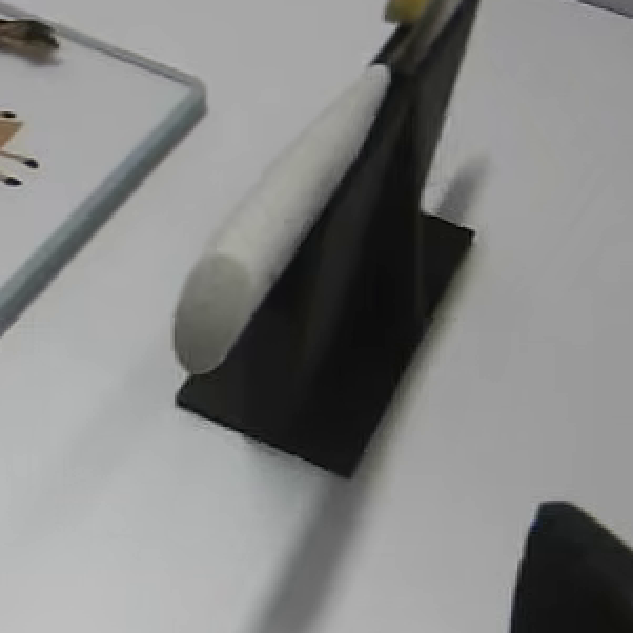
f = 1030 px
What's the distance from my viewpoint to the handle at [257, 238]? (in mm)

Maybe 266 mm.

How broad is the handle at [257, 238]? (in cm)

Something like 1.9 cm.

